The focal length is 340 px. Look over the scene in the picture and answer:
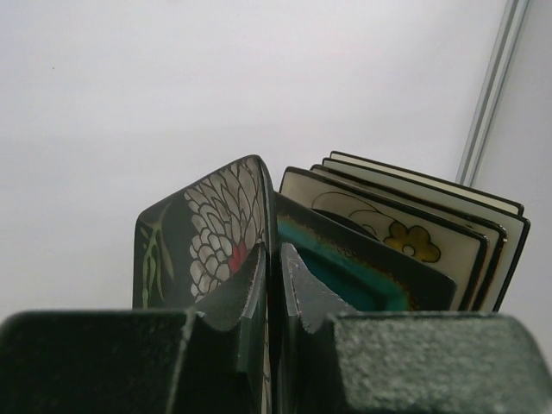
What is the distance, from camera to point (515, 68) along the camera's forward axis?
659 mm

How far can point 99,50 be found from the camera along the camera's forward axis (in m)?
0.346

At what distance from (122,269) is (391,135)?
1.610 ft

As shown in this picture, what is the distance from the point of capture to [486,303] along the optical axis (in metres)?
0.279

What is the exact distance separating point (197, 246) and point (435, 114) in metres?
0.603

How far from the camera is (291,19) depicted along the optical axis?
43.5cm

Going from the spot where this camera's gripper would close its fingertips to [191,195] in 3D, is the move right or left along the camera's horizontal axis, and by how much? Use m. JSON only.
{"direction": "left", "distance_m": 0.049}

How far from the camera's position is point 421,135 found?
2.143ft

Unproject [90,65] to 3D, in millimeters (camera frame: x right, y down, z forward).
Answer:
(-194, -152, 347)

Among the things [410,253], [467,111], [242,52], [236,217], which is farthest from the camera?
[467,111]

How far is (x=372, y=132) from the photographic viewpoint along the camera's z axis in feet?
1.917

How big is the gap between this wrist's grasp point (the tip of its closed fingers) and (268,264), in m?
0.022

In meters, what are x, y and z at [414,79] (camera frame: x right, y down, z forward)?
(0.238, -0.231, 0.586)

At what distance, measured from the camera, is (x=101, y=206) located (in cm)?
40.2

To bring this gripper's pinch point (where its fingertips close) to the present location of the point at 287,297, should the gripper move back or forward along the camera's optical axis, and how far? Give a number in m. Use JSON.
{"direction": "back", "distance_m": 0.062}

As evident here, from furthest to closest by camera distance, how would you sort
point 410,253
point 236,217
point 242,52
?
point 242,52 → point 410,253 → point 236,217

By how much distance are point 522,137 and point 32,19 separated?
80.3 cm

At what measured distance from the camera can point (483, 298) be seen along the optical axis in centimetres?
27.1

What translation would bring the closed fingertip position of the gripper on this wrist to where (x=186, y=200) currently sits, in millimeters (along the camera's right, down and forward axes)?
(-52, -24, 51)

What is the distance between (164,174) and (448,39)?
537mm

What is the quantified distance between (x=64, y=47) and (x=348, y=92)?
376 millimetres

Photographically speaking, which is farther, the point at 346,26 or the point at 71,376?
the point at 346,26

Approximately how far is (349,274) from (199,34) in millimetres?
317

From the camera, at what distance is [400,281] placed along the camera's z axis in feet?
0.778

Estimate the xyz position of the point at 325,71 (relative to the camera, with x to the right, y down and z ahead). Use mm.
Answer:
(70, -205, 490)

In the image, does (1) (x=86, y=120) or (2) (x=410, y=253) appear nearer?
(2) (x=410, y=253)

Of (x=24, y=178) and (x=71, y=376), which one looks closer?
(x=71, y=376)
